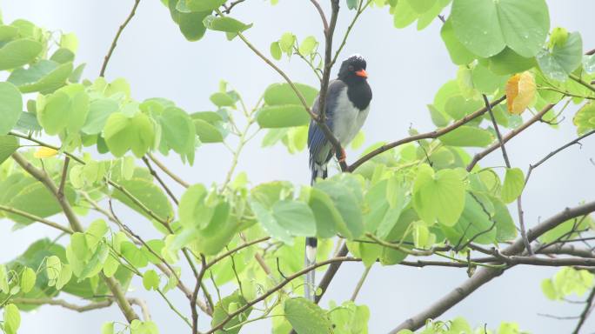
gripper aperture needed for the bird at pixel (343, 130)?
Answer:
8 centimetres
How much distance separates the camera from the bird at pixel (343, 130)?
Answer:
224 centimetres
